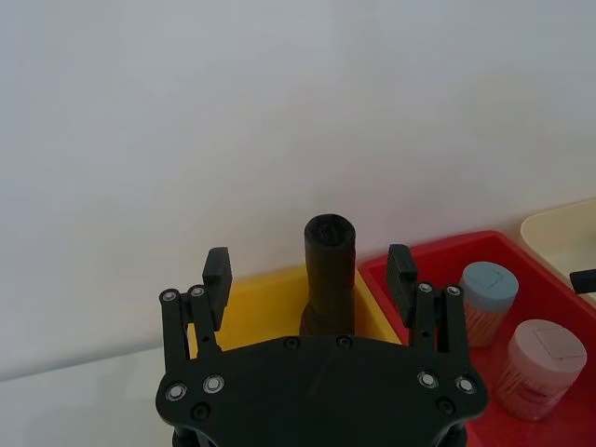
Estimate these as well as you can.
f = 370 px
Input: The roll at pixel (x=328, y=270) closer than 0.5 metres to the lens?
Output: Yes.
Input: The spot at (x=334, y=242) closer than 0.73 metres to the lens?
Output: Yes.
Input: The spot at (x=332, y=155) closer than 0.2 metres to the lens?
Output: No.
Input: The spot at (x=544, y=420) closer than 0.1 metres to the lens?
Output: No.
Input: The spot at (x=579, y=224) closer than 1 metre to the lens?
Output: Yes.
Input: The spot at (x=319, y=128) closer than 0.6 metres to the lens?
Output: Yes.
